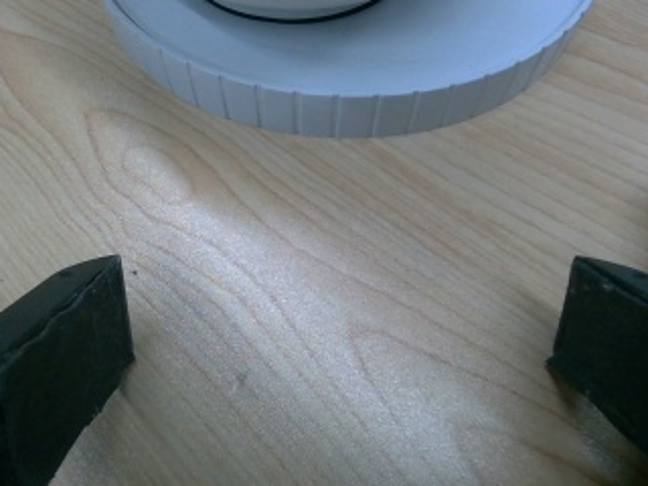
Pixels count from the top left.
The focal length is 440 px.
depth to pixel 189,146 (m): 0.120
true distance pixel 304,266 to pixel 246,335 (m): 0.021
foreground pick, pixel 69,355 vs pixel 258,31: pixel 69,355
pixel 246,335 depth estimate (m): 0.096
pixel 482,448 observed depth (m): 0.088
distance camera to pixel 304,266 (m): 0.105
